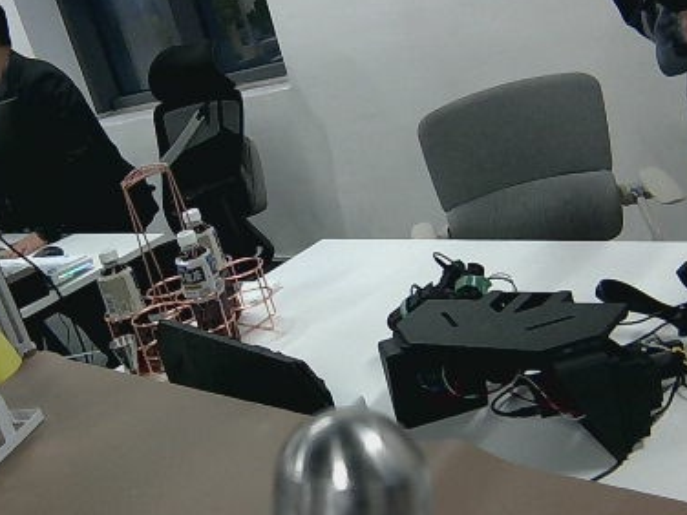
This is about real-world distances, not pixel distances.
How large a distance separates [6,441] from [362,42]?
7.517ft

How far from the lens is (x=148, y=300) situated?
4.610 feet

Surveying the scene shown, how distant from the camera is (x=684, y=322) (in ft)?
3.347

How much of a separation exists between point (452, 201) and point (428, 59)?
907 mm

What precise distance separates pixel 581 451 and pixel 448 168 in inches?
51.26

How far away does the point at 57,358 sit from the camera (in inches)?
50.13

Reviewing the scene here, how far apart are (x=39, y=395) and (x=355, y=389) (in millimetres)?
445

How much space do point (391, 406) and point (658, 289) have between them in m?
0.395

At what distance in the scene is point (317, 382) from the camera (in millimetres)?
915

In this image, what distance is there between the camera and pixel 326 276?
1.591 meters

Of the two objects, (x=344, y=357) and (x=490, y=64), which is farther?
(x=490, y=64)

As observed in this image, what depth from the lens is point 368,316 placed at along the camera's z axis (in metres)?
1.364

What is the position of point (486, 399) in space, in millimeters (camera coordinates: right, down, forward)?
(169, 168, 1024)

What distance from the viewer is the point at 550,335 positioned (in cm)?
88.5

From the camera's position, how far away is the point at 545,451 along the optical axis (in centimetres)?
91.8

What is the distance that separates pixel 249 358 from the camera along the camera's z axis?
1.001m

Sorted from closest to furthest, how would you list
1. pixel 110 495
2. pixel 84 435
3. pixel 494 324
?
pixel 110 495 → pixel 494 324 → pixel 84 435

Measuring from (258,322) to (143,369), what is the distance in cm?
24.1

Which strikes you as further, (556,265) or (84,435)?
(556,265)

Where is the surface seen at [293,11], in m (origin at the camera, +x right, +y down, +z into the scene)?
(-0.189, -0.922, 3.156)

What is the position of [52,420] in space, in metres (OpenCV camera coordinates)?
(-0.379, 0.213, 1.074)

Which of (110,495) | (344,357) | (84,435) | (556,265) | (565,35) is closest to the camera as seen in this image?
(110,495)
